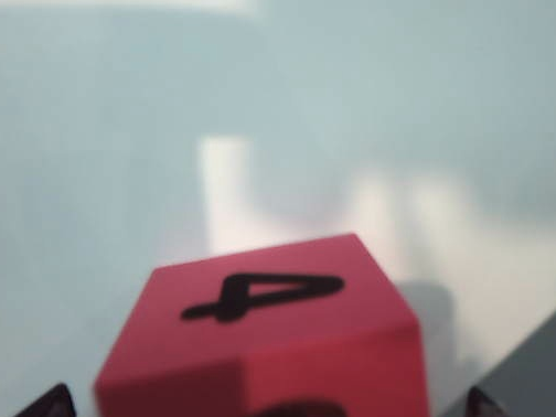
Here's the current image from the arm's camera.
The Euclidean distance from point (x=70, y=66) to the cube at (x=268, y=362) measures 8.0 cm.
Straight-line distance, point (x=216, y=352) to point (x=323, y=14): 7.8 cm.
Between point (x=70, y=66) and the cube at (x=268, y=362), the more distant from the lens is point (x=70, y=66).
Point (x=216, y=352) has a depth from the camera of 8.1 cm.
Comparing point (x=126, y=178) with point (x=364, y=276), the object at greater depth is point (x=126, y=178).
